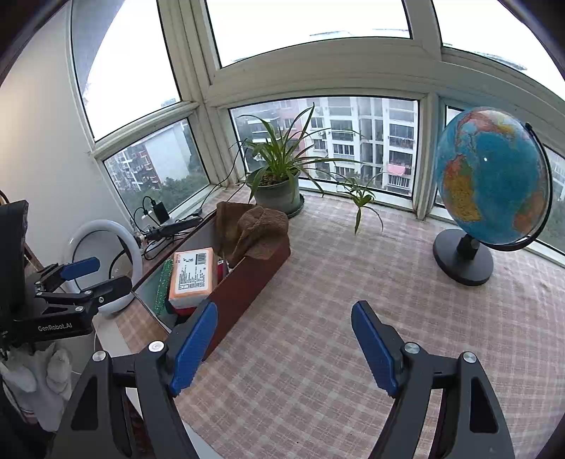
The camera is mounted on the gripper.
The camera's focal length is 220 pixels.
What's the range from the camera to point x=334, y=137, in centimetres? Approximately 56.2 cm.
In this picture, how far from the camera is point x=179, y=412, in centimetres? Approximately 26.3 cm.
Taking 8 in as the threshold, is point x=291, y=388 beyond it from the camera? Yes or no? Yes.
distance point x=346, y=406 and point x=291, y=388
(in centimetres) Approximately 9.1 cm.
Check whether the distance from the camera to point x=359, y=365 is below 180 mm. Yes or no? No.
